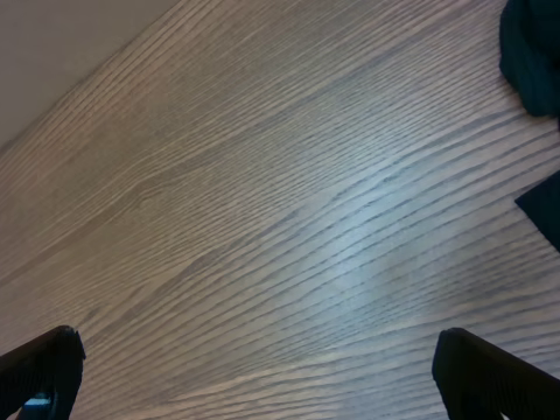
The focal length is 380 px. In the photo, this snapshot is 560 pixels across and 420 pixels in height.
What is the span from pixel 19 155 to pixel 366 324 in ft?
1.554

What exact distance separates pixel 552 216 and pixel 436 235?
0.075 m

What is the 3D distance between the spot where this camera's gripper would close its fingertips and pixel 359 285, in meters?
0.239

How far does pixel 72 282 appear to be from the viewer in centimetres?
43.7

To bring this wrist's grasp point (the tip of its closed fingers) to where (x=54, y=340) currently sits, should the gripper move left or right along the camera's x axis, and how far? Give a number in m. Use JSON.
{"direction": "left", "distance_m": 0.044}

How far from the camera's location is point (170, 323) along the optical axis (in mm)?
386

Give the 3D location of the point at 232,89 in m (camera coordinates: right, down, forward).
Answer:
(-0.047, -0.118, 0.367)

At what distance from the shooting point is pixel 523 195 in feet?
0.924

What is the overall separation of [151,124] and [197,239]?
0.137 m

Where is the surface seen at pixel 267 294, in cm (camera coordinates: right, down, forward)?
(-1.2, 7.8, 35.0)

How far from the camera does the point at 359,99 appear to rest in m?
0.325

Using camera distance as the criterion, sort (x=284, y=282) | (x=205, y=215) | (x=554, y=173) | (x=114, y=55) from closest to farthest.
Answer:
(x=554, y=173) → (x=284, y=282) → (x=205, y=215) → (x=114, y=55)

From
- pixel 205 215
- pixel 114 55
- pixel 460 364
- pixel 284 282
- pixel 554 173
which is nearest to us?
pixel 460 364

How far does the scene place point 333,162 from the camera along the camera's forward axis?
1.087ft

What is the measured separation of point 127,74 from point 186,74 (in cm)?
7.9

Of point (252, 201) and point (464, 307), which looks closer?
point (464, 307)

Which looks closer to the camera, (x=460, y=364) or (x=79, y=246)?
(x=460, y=364)

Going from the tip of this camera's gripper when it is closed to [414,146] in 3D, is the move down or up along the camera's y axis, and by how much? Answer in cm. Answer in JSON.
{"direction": "up", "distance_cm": 8.5}

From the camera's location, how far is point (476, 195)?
0.961ft

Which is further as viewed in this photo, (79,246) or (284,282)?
(79,246)

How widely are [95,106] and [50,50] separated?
73 mm

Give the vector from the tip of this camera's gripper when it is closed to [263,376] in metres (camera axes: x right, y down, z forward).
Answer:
(-0.010, 0.119, 0.255)

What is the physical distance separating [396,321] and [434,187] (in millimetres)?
111

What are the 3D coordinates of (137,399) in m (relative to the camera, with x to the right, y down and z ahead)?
(-0.155, 0.205, 0.399)

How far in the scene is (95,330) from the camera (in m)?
0.422

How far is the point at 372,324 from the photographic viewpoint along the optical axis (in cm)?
31.7

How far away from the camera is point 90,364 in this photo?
1.391 feet
